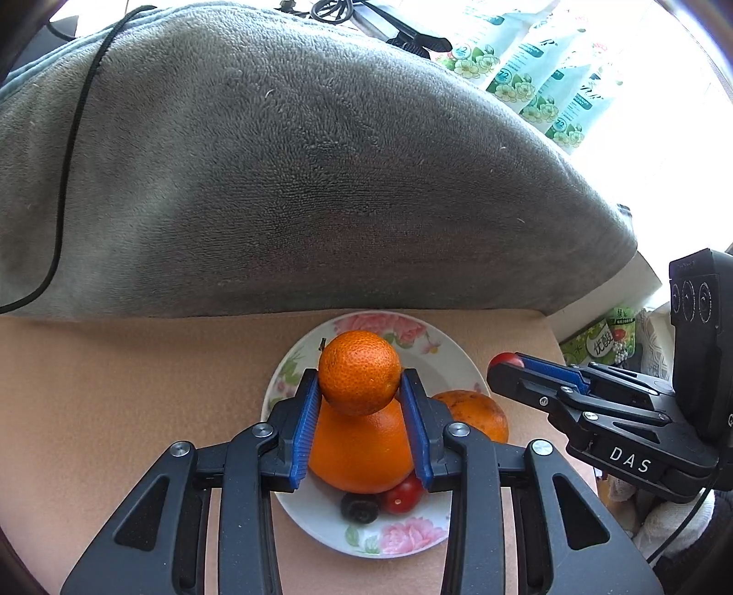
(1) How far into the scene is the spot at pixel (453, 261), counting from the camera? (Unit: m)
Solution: About 0.185m
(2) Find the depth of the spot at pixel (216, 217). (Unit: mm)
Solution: About 97mm
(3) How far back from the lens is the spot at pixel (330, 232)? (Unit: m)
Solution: About 0.129m
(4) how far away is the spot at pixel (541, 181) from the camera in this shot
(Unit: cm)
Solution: About 12.8cm
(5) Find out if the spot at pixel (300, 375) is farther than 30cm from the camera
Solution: No
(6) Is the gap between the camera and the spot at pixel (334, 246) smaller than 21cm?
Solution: Yes
